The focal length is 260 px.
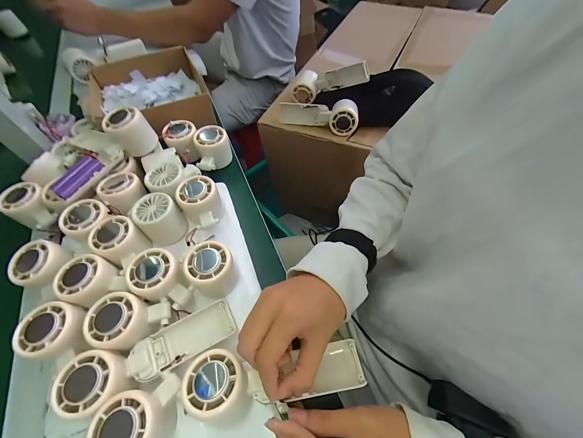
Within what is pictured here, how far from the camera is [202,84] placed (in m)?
0.52

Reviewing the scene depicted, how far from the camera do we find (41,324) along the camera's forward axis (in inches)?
10.62

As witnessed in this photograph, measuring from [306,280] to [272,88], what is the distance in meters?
0.83

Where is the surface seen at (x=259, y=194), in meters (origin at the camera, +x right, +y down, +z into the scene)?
(-0.135, -0.101, 1.104)

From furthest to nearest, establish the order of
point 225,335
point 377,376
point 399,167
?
point 377,376 → point 399,167 → point 225,335

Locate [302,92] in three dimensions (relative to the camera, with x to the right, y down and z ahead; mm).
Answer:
(24, -279, 579)

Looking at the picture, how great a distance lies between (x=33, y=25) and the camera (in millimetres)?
733

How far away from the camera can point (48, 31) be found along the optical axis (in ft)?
2.42

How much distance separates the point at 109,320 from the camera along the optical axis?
0.27 metres

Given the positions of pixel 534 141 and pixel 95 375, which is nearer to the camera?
pixel 534 141

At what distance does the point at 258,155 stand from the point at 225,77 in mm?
329

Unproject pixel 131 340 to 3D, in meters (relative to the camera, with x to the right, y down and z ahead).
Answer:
(-0.169, 0.128, 0.277)

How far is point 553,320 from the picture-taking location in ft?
0.52

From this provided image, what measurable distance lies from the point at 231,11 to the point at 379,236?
2.282 feet

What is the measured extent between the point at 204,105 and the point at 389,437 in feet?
1.74

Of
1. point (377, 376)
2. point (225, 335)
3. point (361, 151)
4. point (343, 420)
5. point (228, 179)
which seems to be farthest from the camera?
point (361, 151)

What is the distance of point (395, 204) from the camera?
0.34m

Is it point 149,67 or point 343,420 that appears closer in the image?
point 343,420

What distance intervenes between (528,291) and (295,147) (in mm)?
492

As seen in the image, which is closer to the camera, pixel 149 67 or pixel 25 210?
pixel 25 210

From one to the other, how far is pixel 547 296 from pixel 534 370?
0.06 meters

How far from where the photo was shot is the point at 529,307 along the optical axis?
0.546 feet

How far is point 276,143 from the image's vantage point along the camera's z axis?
0.62 meters
